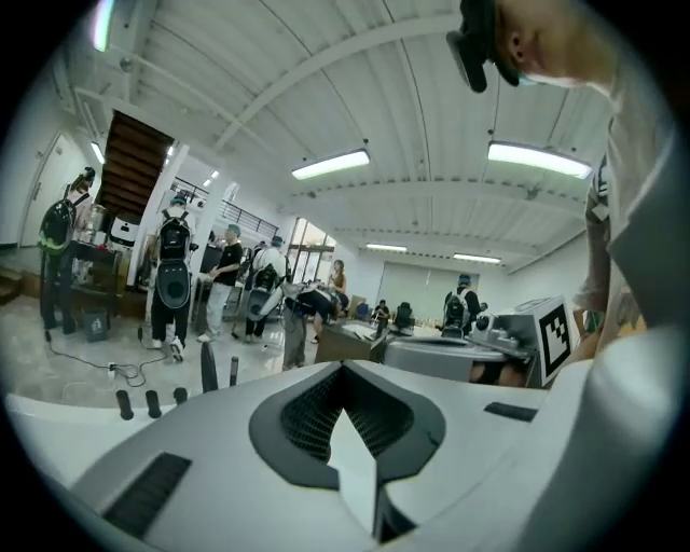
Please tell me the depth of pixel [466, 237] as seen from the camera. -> About 318.8cm.
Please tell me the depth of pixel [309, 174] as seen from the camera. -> About 200.0cm.
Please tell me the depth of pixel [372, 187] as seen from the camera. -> About 243.1cm.
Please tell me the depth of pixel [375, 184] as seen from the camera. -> About 239.5cm.
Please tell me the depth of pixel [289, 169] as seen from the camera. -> About 243.1cm.
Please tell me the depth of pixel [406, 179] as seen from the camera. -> About 209.9cm.
